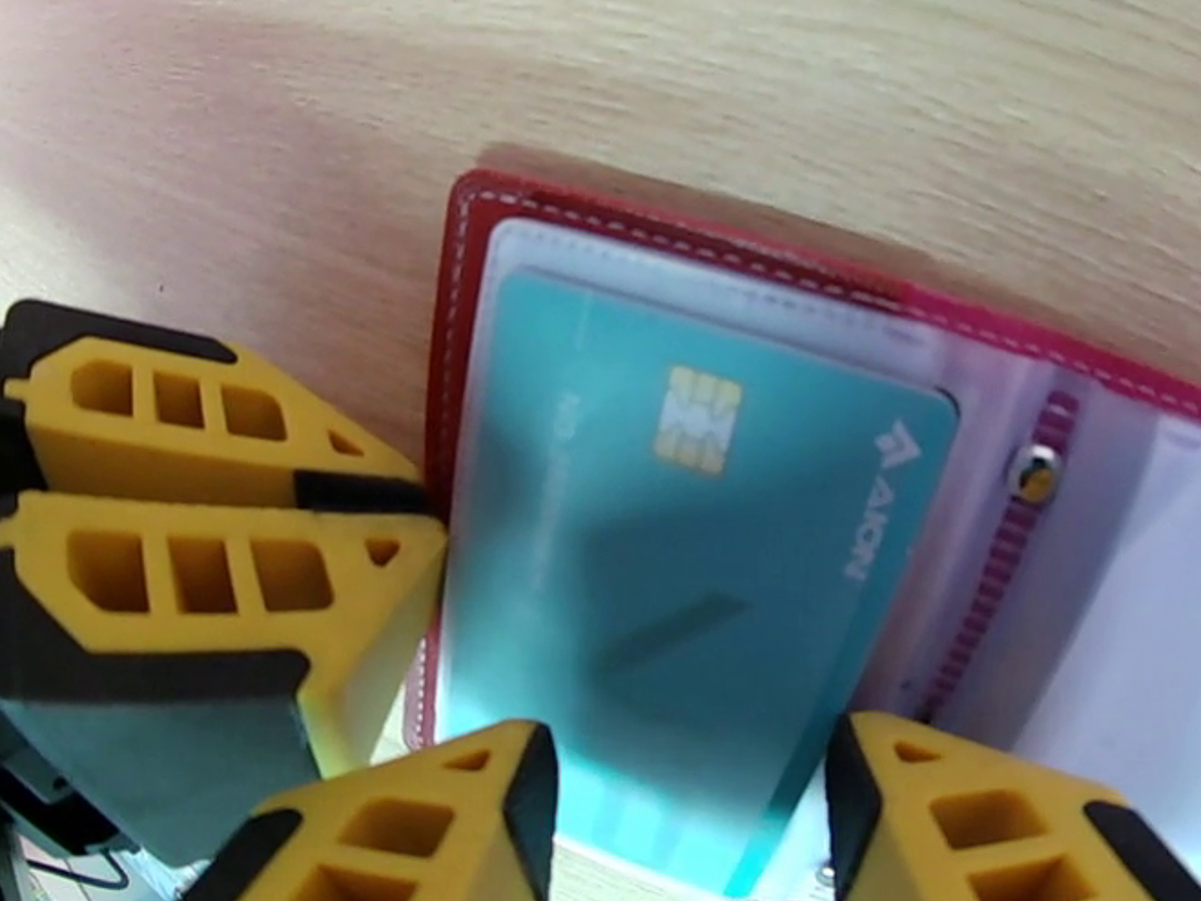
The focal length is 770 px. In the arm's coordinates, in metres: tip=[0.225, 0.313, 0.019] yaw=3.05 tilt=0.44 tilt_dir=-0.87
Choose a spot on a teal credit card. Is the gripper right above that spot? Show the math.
Teal credit card: at (693, 500)
Where the gripper would land: (707, 739)
Error right in the picture ≈ -0.002 m
Error up in the picture ≈ 0.034 m
Picture right, in the arm's axes = (cos(yaw), sin(yaw)) = (cos(3.05), sin(3.05)) = (-0.996, 0.091)
Picture up, in the arm's axes = (-sin(yaw), cos(yaw)) = (-0.091, -0.996)
Move = error right * picture right + error up * picture up = -0.002 * (-0.996, 0.091) + 0.034 * (-0.091, -0.996) = (-0.001, -0.034) m
New position = tip + move = (0.225, 0.313) + (-0.001, -0.034) = (0.224, 0.279) m
Distance to move = sqrt((-0.001)^2 + (-0.034)^2) = 0.034 m
Lined up (within 0.02 m)? 0.034 >= 0.02, so no
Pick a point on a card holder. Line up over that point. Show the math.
Card holder: at (1180, 650)
Where the gripper would land: (707, 739)
Error right in the picture ≈ 0.063 m
Error up in the picture ≈ 0.012 m
Picture right, in the arm's axes = (cos(yaw), sin(yaw)) = (cos(3.05), sin(3.05)) = (-0.996, 0.091)
Picture up, in the arm's axes = (-sin(yaw), cos(yaw)) = (-0.091, -0.996)
Move = error right * picture right + error up * picture up = 0.063 * (-0.996, 0.091) + 0.012 * (-0.091, -0.996) = (-0.064, -0.006) m
New position = tip + move = (0.225, 0.313) + (-0.064, -0.006) = (0.161, 0.307) m
Distance to move = sqrt((-0.064)^2 + (-0.006)^2) = 0.064 m
Lined up already (within 0.02 m)? 0.064 >= 0.02, so no
